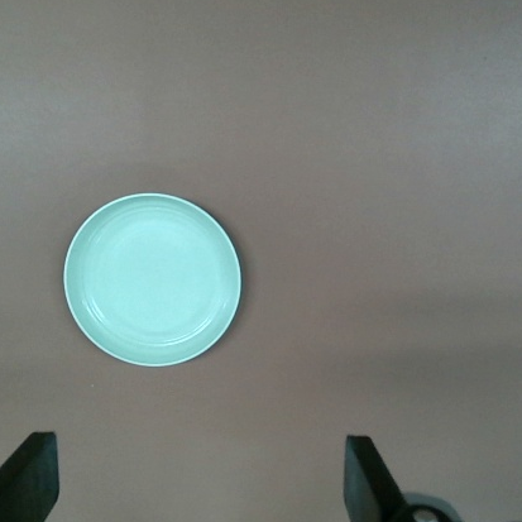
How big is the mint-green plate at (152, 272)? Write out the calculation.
Real size ≈ 19.8 cm
Opposite edges: (65, 279), (240, 279)
Apparent size = 240 - 65 = 175 px
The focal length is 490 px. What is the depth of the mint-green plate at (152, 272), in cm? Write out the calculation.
Distance = focal length * real size / apparent size = 490 * 19.8 / 175 = 55.4 cm
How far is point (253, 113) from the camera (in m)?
0.54
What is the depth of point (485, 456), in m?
0.61
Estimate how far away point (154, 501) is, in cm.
62.2
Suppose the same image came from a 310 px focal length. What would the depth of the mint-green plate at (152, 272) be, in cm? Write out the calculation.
Distance = focal length * real size / apparent size = 310 * 19.8 / 175 = 35.1 cm
